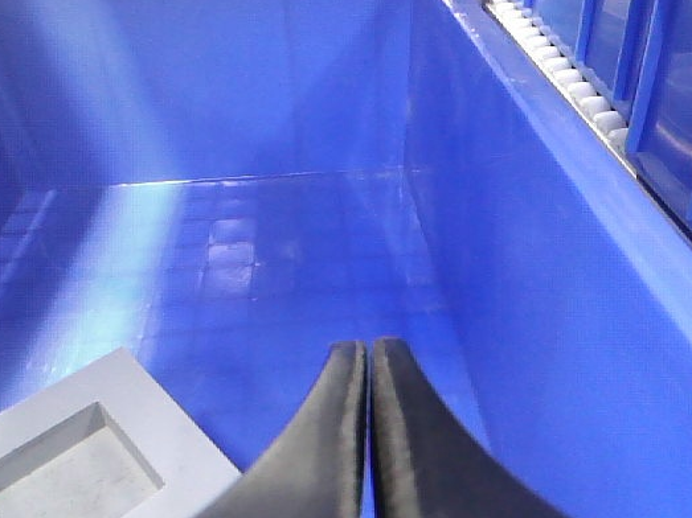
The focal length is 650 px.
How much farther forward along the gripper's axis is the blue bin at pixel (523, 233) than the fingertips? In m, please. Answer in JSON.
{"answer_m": 0.141}
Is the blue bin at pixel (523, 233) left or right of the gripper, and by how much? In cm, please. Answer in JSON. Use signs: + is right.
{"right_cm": 6.5}
